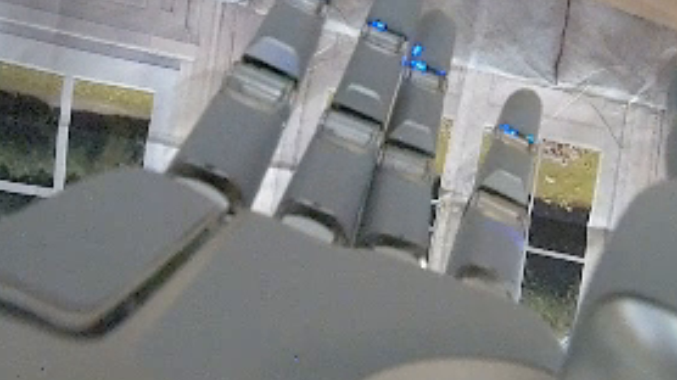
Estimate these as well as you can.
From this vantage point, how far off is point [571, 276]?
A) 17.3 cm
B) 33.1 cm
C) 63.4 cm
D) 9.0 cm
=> C
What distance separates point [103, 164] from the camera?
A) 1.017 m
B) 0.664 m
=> B
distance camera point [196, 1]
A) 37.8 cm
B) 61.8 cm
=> B
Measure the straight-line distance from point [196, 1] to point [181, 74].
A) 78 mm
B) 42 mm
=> A
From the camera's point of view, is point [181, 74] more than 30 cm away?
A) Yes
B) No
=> A
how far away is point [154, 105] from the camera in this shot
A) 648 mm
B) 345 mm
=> A
